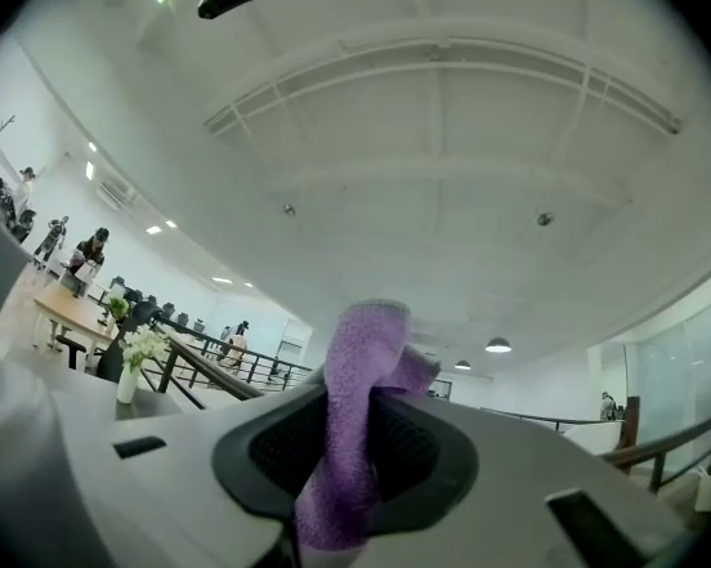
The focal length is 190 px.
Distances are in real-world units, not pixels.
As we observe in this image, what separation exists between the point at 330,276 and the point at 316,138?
9.234ft

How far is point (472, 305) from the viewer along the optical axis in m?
3.758

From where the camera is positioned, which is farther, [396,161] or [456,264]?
[456,264]

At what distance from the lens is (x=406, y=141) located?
6.162 ft

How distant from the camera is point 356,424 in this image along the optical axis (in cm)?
8.7

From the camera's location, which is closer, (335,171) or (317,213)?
(335,171)

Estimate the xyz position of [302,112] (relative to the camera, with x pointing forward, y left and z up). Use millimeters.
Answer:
(1790, 607, 2009)

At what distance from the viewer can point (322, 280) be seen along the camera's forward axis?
4.304 metres

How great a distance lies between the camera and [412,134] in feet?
5.907

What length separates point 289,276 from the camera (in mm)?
3705

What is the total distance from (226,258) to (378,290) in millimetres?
3068

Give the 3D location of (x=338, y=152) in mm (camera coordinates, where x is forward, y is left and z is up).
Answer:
(2155, 208, 1646)

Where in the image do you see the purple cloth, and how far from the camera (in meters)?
(353, 388), 0.092 meters

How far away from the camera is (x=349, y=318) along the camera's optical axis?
109 millimetres

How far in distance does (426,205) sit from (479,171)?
798 mm

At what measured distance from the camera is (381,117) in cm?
173.3

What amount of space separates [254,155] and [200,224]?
1.240 metres

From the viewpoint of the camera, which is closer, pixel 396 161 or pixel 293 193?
pixel 396 161
